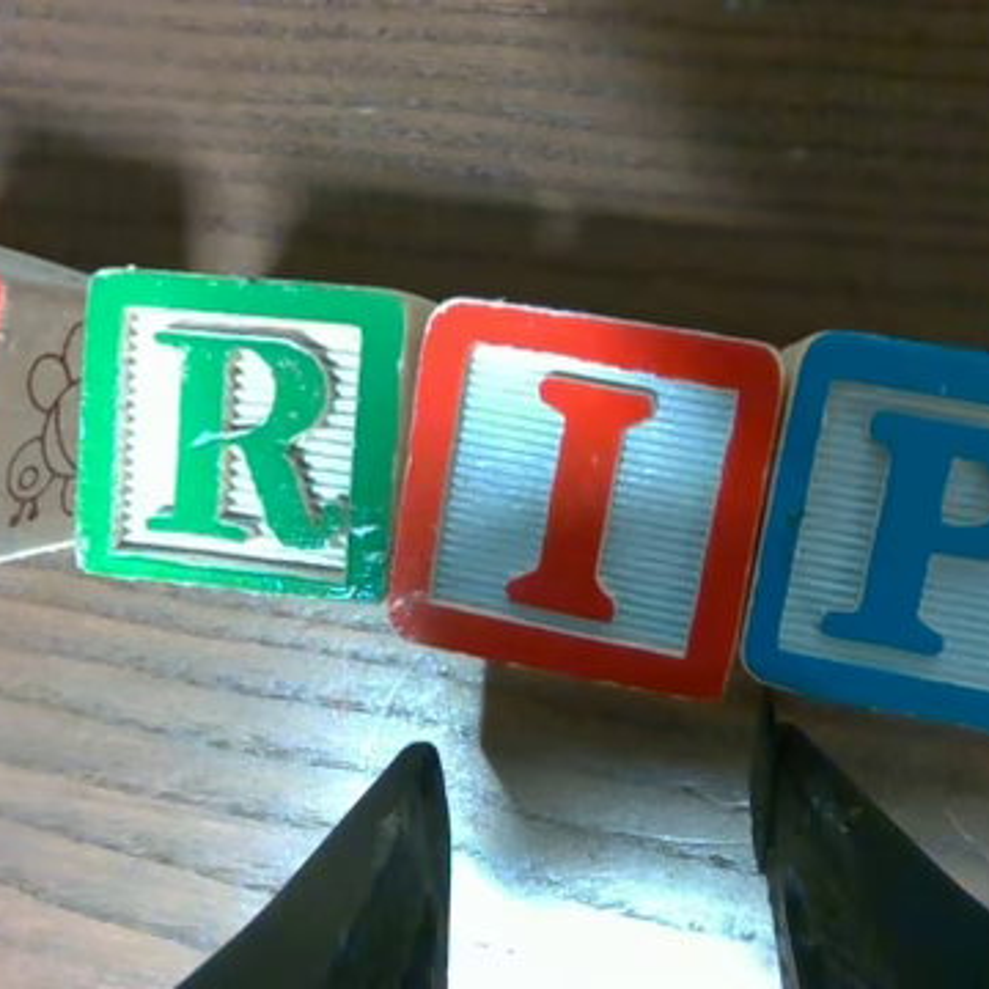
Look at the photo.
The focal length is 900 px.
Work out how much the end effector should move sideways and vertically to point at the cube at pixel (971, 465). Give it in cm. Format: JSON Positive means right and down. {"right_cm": 3.1, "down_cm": -4.4}
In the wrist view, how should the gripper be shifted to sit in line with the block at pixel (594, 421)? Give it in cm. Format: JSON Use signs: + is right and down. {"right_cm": 0.1, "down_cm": -4.5}
